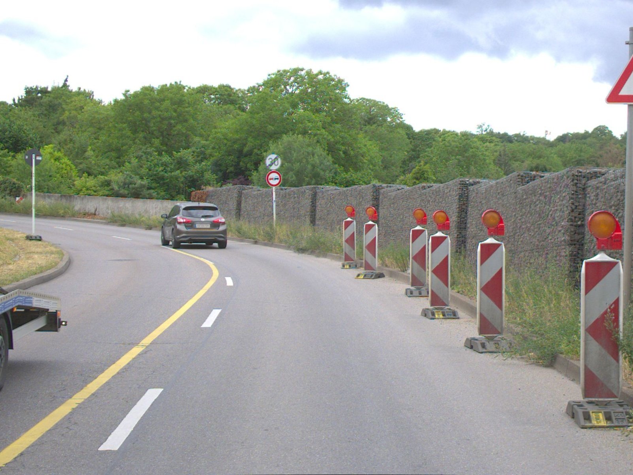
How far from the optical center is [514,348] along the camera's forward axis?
14381 millimetres

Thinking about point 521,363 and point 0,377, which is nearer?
point 0,377

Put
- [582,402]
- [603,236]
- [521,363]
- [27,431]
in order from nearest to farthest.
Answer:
1. [27,431]
2. [582,402]
3. [521,363]
4. [603,236]

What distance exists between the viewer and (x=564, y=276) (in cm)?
1629

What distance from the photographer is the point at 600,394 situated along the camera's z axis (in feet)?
32.7

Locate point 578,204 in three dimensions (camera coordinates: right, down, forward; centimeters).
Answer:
(356, -44, 1834)

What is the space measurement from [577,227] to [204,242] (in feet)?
87.7

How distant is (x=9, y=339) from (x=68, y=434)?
1.97 m

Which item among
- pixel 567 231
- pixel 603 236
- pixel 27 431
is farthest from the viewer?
pixel 567 231

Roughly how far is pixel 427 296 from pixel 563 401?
495 inches

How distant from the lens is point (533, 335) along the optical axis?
1410cm

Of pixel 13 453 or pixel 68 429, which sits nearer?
pixel 13 453

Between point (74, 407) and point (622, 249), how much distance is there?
763 centimetres

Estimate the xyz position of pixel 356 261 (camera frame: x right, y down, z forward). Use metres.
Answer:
(0.99, 0.57, 33.34)

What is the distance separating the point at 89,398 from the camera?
11.2 metres

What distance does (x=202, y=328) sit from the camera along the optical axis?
17.7 metres

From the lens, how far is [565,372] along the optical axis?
13.2 metres

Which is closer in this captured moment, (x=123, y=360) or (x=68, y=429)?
(x=68, y=429)

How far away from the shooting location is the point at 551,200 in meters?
20.3

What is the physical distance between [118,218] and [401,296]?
4515 cm

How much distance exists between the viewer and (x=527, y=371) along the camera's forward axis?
1324cm

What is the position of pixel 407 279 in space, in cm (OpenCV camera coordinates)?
(194, 88, 2887)

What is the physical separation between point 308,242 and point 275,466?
3417cm
